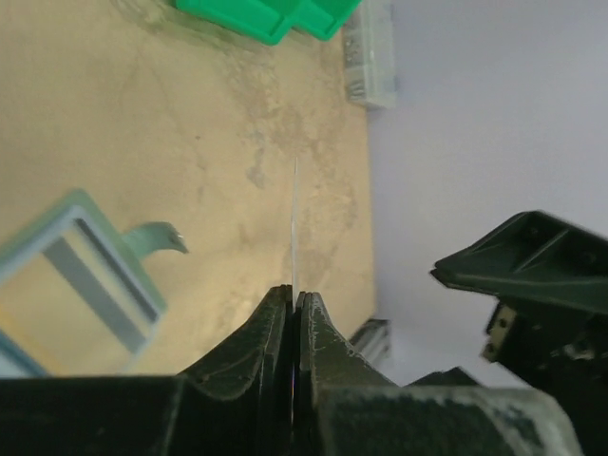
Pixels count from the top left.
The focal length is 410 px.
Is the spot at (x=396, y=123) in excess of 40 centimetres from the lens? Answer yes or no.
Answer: Yes.
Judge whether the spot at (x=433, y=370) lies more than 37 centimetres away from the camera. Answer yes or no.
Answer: Yes.
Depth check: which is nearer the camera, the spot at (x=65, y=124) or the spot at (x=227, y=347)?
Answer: The spot at (x=227, y=347).
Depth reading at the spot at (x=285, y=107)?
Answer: 45.2 centimetres.
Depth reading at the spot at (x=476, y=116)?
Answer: 66.4 centimetres.
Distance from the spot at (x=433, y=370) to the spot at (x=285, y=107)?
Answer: 56.2 centimetres.
